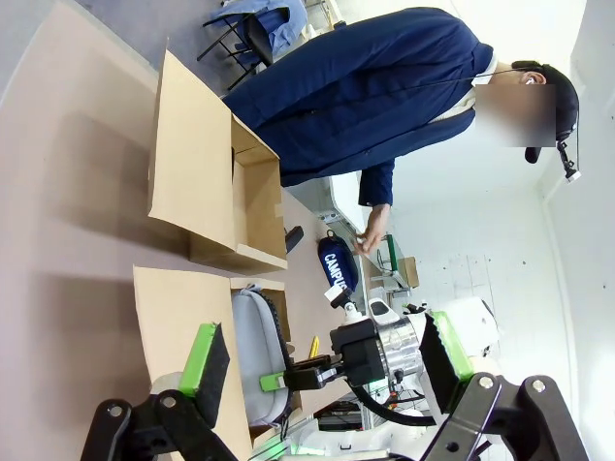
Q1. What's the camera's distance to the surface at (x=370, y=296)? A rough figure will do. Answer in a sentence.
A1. The camera is 2.12 meters from the surface at (x=370, y=296).

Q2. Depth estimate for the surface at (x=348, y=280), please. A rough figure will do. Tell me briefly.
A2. Around 1.20 meters.

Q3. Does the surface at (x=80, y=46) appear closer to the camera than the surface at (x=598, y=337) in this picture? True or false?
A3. True.

